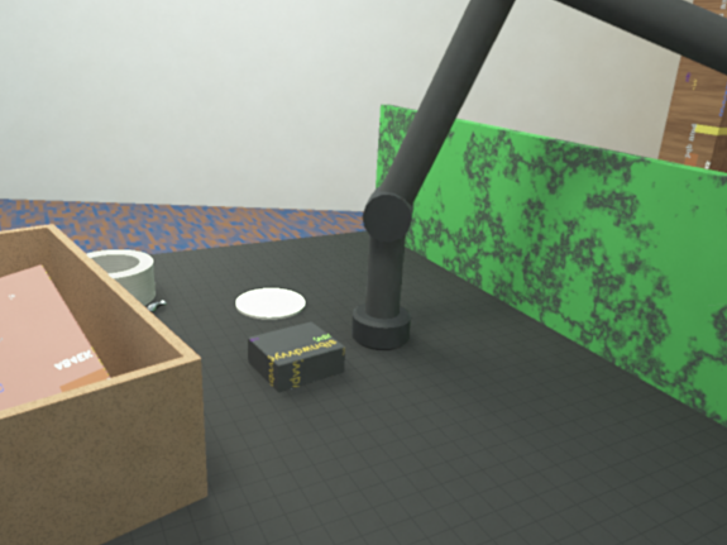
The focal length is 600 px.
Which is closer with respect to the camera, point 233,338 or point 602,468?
point 602,468

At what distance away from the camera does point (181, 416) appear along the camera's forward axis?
1.379ft

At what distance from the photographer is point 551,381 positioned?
0.650 metres

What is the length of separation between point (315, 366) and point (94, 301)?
226 mm

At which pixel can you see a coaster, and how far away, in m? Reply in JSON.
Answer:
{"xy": [269, 304], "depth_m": 0.787}

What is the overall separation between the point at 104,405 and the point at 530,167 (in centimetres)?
58.7

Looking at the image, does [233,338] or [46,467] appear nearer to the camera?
[46,467]

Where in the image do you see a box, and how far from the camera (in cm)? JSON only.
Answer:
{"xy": [296, 355], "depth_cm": 60.6}

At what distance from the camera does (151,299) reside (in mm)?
783

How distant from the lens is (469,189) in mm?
882

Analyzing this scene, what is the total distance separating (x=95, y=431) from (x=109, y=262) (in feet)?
1.565

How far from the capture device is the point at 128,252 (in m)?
0.816

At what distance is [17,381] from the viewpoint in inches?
16.70

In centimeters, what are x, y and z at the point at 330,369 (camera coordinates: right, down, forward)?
(-3.5, 10.2, 62.9)

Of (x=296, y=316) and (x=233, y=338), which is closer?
(x=233, y=338)

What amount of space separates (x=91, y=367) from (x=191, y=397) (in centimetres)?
8.6

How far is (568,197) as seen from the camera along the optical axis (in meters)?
0.722

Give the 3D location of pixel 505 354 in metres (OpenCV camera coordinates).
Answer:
(0.164, 0.095, 0.701)

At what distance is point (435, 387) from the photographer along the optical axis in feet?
2.050
